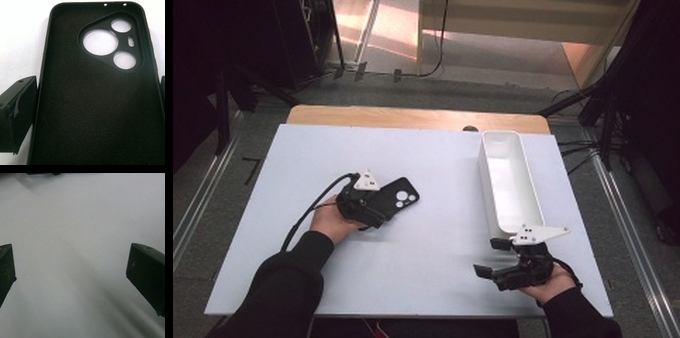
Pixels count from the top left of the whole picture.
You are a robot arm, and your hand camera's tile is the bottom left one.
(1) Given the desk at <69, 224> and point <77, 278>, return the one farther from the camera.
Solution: Farther: the desk at <69, 224>
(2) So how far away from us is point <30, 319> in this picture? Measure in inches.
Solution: Depth: 5.6 inches.
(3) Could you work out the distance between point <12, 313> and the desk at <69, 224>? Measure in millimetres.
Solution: Straight line: 127 millimetres.
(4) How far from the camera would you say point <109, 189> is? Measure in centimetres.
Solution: I'd say 22.2 centimetres.
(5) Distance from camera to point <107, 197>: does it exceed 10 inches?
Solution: No
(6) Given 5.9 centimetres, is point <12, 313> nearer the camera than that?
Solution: No
